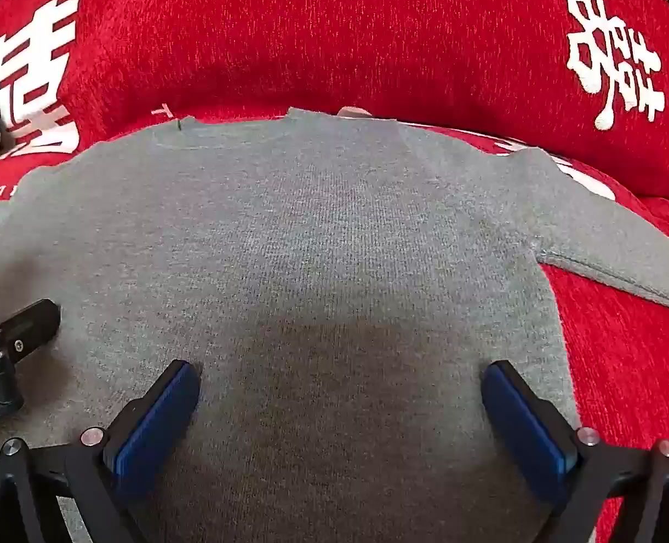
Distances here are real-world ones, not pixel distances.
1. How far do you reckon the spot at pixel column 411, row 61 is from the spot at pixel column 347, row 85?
0.071 metres
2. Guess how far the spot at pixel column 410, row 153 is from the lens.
0.235 metres
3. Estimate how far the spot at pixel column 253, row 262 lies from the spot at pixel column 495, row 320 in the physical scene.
0.106 metres
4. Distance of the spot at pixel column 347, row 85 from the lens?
0.310 metres
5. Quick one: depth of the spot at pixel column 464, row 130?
0.340 metres
